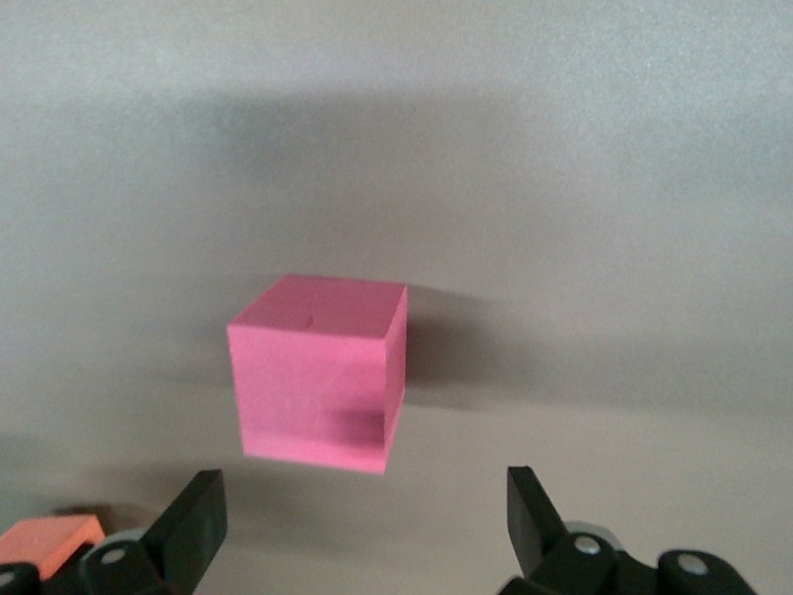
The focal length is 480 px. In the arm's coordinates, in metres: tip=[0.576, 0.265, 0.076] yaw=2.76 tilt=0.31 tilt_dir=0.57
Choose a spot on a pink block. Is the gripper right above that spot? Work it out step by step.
Pink block: pixel (317, 346)
Going straight down, the gripper lands at: (381, 435)
Error right in the image ≈ -0.022 m
Error up in the image ≈ 0.036 m
Image right, in the arm's axes = (cos(yaw), sin(yaw)) = (cos(2.76), sin(2.76)) = (-0.928, 0.372)
Image up, in the arm's axes = (-sin(yaw), cos(yaw)) = (-0.372, -0.928)
Move = error right * image right + error up * image up = -0.022 * (-0.928, 0.372) + 0.036 * (-0.372, -0.928) = (0.007, -0.042) m
New position = tip + move = (0.576, 0.265) + (0.007, -0.042) = (0.583, 0.223) m
Distance to move = sqrt(0.007^2 + (-0.042)^2) = 0.043 m
Lined up (within 0.02 m)? 0.043 >= 0.02, so no
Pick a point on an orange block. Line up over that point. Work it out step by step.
Orange block: pixel (45, 542)
Going straight down, the gripper lands at: (381, 435)
Error right in the image ≈ -0.216 m
Error up in the image ≈ -0.122 m
Image right, in the arm's axes = (cos(yaw), sin(yaw)) = (cos(2.76), sin(2.76)) = (-0.928, 0.372)
Image up, in the arm's axes = (-sin(yaw), cos(yaw)) = (-0.372, -0.928)
Move = error right * image right + error up * image up = -0.216 * (-0.928, 0.372) + (-0.122) * (-0.372, -0.928) = (0.246, 0.033) m
New position = tip + move = (0.576, 0.265) + (0.246, 0.033) = (0.822, 0.298) m
Distance to move = sqrt(0.246^2 + 0.033^2) = 0.248 m
Lined up before moving (within 0.02 m)? 0.248 >= 0.02, so no
